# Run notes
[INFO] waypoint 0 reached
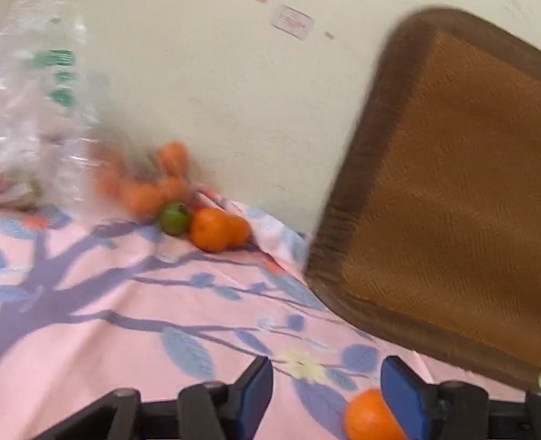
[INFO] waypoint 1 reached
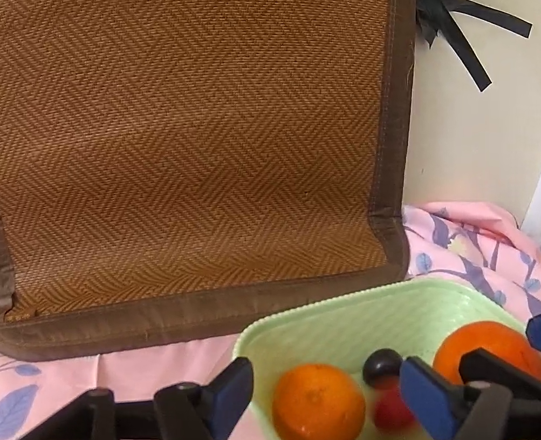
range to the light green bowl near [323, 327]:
0.222 meters
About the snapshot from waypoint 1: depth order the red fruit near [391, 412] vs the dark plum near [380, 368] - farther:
the dark plum
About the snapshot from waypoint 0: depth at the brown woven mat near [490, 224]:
0.372 meters
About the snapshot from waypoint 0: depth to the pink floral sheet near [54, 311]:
0.201 meters
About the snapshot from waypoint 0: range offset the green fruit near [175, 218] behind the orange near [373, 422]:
0.154 meters
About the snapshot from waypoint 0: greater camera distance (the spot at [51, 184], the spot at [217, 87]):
the spot at [217, 87]
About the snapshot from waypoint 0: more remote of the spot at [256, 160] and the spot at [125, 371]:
the spot at [256, 160]
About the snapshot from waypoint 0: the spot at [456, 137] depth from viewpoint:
0.357 meters
